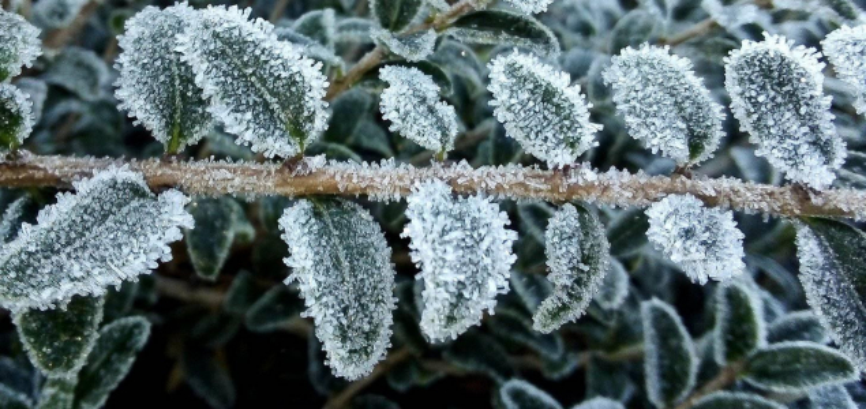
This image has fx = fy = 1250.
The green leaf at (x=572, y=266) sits 185 mm from the camera.
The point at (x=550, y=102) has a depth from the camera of 186 mm.
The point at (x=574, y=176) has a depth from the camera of 184 mm.
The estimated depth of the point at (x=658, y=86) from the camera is 187 mm.
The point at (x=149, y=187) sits 189 mm from the camera.
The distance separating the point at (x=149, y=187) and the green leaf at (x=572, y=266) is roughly 65 mm.
